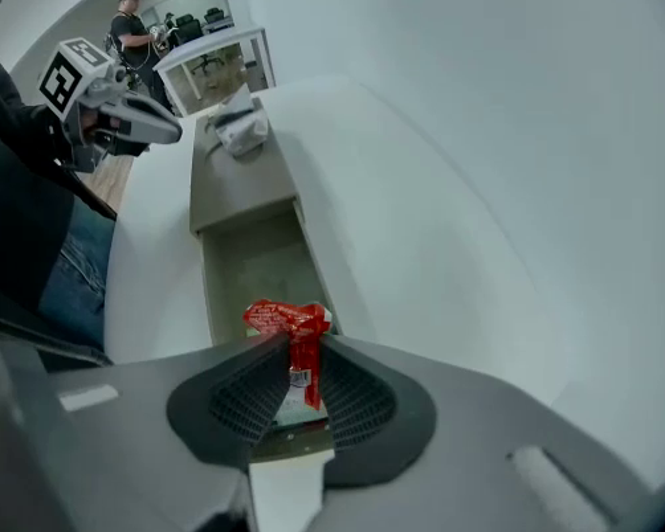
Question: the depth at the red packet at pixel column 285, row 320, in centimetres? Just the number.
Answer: 11.9

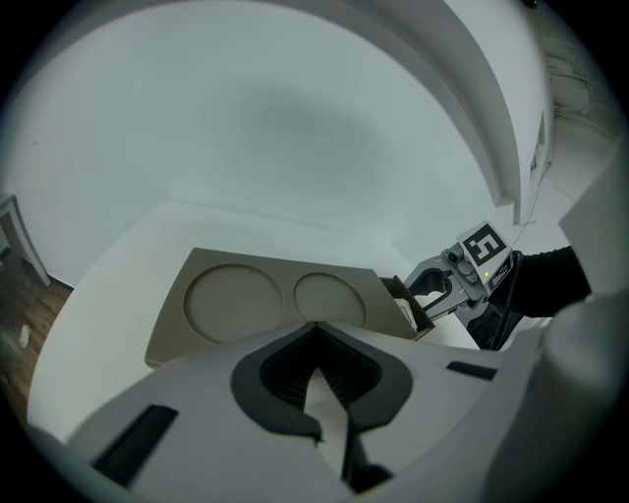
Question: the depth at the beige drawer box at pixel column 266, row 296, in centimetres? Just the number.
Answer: 12.7

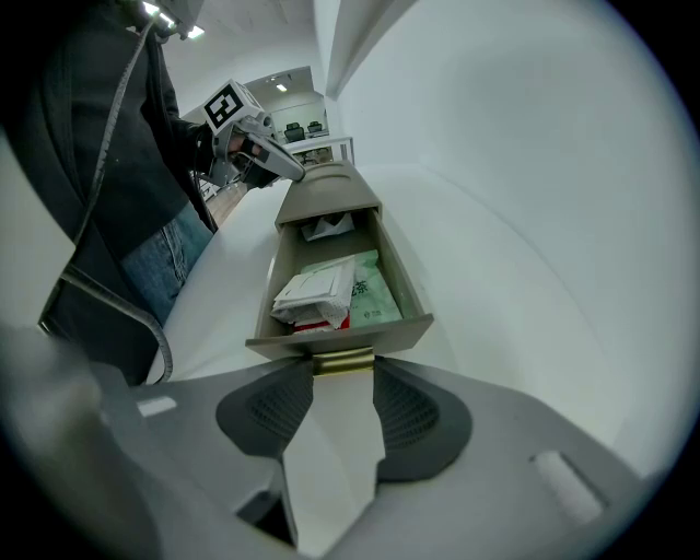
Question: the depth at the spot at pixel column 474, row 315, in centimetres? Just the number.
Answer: 14.4

